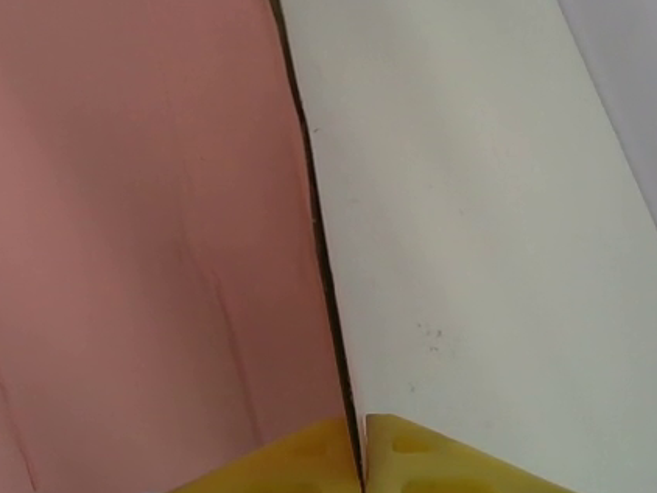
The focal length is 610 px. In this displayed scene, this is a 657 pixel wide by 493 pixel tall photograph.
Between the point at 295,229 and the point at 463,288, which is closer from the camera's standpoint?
the point at 295,229

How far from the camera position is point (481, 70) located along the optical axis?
1.092 ft

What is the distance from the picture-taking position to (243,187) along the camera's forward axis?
21.8cm

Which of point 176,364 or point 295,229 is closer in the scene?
point 176,364

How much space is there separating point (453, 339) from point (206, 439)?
135 millimetres

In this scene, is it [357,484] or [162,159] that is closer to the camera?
[357,484]

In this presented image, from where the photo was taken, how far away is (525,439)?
318 millimetres

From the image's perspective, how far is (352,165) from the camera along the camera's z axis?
10.16 inches

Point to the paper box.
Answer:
[52, 146]

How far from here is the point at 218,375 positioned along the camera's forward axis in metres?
0.203

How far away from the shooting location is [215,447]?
0.200 metres

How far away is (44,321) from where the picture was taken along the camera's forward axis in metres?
0.172

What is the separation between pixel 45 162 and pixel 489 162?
8.96 inches

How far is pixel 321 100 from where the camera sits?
25.0 cm

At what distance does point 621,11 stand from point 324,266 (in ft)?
1.052

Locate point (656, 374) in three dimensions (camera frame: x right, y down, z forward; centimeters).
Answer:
(23.7, 9.2, 43.5)

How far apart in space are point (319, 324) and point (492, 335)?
11.6 cm

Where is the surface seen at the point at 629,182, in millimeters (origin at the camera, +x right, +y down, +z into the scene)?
(228, -48, 449)
